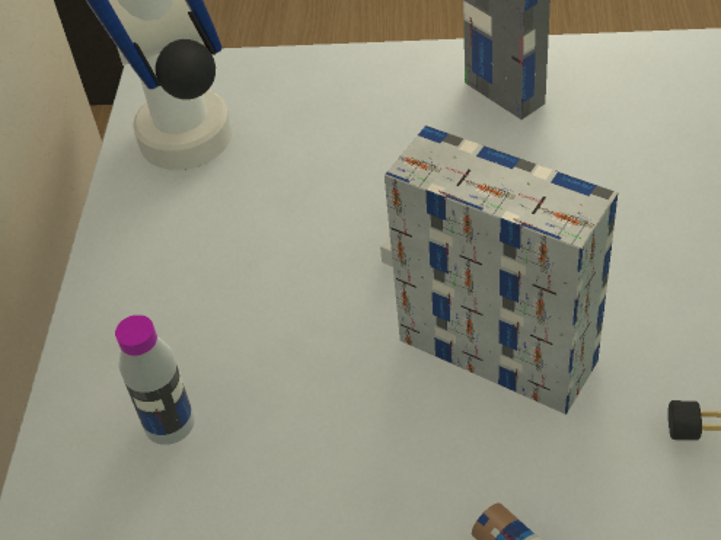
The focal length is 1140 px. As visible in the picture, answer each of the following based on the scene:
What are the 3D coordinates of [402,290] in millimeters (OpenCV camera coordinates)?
(35, 17, 951)

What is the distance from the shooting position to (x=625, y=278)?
103.6 centimetres

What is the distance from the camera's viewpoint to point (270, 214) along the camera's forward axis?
1127 mm

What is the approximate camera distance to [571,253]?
800 mm

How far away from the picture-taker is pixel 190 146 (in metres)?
1.155

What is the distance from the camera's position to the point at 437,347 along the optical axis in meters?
0.983

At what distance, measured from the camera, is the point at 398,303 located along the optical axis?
0.969m

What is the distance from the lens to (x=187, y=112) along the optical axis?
1.150 metres

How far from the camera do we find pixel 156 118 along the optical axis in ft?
3.799

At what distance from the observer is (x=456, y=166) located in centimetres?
85.4
